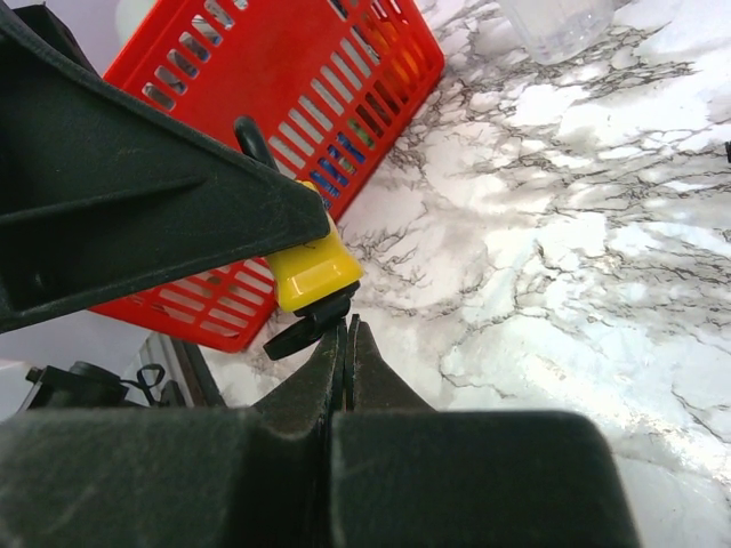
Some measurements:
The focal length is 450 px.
Question: How far back from the lens is the point at 483,49? Round it.
Answer: 44 cm

Question: camera to the point at 226,130 distance pls
Round it.
Answer: 37 cm

Question: How far into the scene is the point at 255,333, counting from the camera? Round it.
Answer: 46 cm

Question: If you measured from the camera, how much farther would the point at 94,404 be than the point at 673,291? Round it.
Answer: 19 cm

Question: Less than 110 cm from the camera: is that where the point at 392,78 is? Reply YES or NO.
Answer: YES

Question: Not the pixel distance, the real one: how far is the point at 392,78 from the point at 328,204? Round it.
Answer: 14 cm

Question: What depth would a depth sensor at the camera report for the point at 328,204? Round it.
Answer: 45 cm

